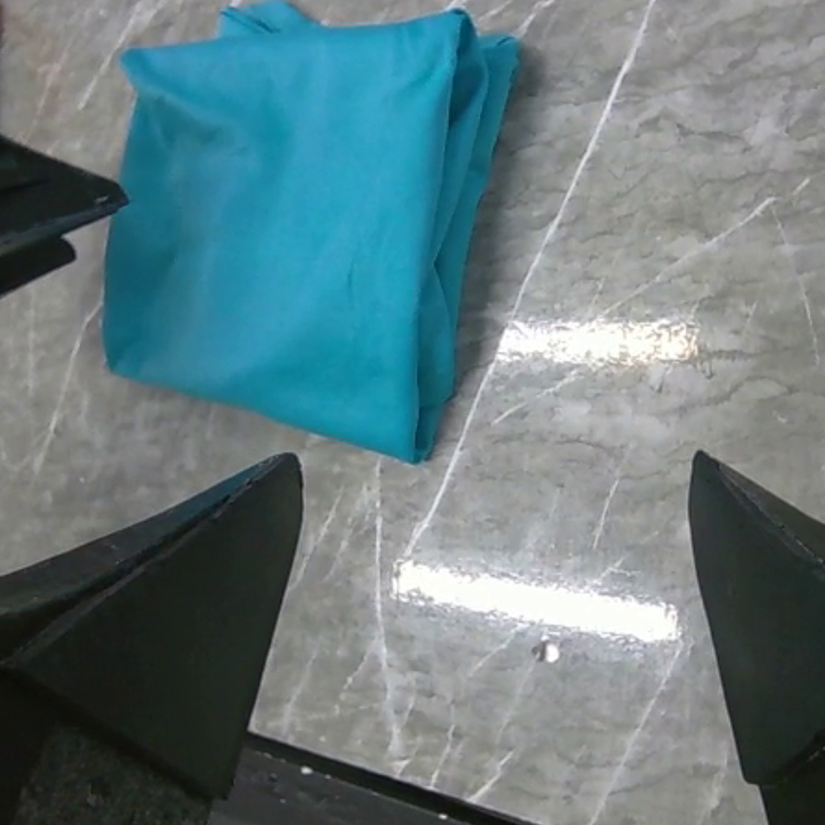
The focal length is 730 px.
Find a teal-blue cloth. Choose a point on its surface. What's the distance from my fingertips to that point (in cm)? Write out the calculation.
Where the fingertips would meet: at (491, 476), depth ≈ 14.9 cm
Teal-blue cloth: at (306, 158), depth ≈ 34.2 cm
Forward = object depth - fingertip depth = 34.2 - 14.9 = 19.3 cm
Right of the fingertips ≈ -9.4 cm
Down from the fingertips ≈ -12.6 cm
Straight-line distance = √(forward² + right² + down²) = √(19.3² + (-9.4)² + (-12.6)²) = 24.9 cm
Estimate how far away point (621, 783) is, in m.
0.293
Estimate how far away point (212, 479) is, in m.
0.404
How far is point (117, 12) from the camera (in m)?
0.479
